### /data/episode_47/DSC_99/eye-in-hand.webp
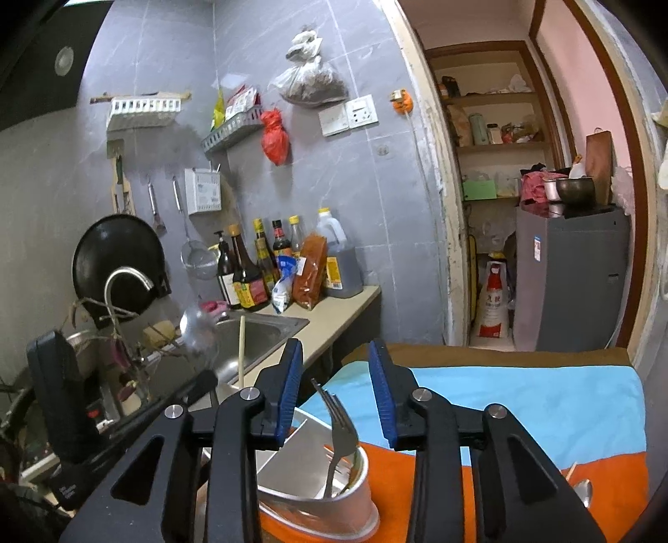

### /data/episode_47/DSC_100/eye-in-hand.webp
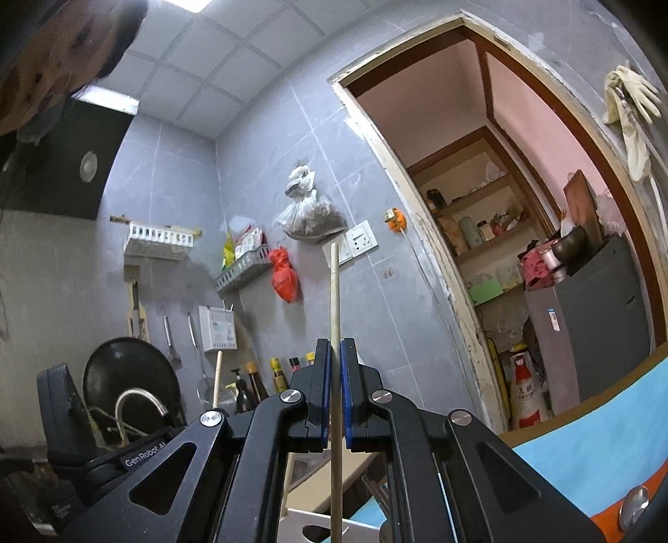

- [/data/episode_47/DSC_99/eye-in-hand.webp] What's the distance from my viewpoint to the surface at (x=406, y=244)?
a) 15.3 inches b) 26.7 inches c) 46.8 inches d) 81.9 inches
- b
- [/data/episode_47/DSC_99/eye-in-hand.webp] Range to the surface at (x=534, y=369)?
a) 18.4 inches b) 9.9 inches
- b
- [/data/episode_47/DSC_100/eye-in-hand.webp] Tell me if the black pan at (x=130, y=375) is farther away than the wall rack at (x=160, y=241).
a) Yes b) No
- b
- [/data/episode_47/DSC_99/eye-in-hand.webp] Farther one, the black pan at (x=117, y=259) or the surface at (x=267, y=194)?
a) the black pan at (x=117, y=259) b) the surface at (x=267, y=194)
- b
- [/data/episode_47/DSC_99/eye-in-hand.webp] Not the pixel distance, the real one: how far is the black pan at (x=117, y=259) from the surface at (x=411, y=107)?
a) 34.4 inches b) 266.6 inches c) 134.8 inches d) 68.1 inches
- a
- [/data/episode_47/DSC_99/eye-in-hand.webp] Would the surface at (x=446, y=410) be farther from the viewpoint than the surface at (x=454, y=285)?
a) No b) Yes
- a
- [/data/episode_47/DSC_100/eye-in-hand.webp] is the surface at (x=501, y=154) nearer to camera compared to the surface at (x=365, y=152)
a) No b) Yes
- a
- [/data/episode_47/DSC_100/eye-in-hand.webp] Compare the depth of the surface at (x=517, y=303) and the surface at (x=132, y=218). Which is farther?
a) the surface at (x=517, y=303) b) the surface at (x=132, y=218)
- a
